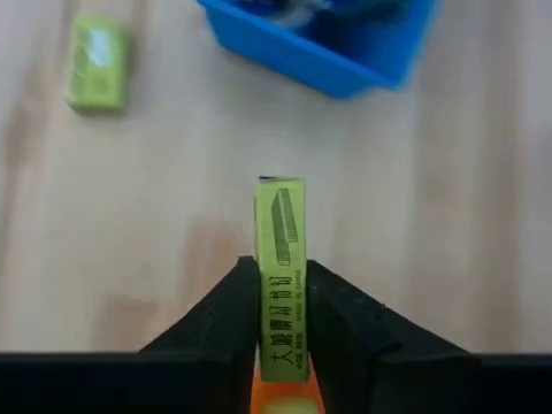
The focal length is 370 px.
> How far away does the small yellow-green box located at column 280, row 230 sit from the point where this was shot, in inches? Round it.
4 inches
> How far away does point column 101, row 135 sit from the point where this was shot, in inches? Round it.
9 inches
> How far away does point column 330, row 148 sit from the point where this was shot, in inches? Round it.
10 inches
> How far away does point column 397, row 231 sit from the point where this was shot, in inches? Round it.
10 inches
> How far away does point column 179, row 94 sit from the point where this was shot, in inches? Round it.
9 inches
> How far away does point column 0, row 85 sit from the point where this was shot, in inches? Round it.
8 inches
